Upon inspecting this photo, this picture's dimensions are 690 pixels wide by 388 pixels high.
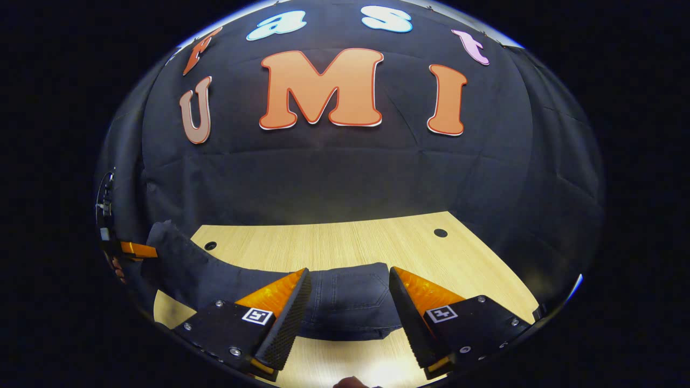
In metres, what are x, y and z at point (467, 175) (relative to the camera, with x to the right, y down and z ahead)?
(0.494, -0.106, 0.573)

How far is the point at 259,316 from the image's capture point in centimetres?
6.2

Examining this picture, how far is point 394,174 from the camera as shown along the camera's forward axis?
558mm

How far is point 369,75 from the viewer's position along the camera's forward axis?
0.362 metres

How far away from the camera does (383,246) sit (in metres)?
0.542

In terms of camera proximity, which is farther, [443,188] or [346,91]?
[443,188]

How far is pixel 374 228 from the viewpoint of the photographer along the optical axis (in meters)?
0.628

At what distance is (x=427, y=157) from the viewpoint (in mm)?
526

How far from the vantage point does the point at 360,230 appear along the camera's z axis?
621mm

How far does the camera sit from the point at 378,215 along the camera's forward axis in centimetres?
65.9

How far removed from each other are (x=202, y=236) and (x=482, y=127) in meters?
1.250

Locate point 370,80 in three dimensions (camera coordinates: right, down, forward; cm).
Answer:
(6.8, -37.4, 37.2)

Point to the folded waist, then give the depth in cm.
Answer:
[347,302], 30.5 cm

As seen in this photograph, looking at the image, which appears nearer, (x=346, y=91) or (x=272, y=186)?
(x=346, y=91)

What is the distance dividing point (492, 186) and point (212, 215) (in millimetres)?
1293

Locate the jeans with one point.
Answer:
(226, 280)

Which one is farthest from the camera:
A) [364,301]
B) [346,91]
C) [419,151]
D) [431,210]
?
[431,210]

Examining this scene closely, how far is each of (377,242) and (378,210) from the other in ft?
0.474

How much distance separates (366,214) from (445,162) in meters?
0.373
